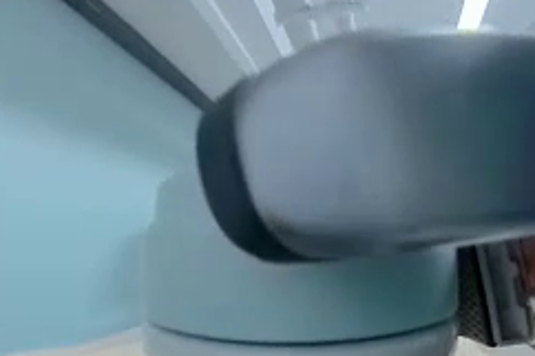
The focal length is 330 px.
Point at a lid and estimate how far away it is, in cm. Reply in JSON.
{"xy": [290, 299], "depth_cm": 5.7}
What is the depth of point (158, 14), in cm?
109.0
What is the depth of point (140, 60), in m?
1.30
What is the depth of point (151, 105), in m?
1.40
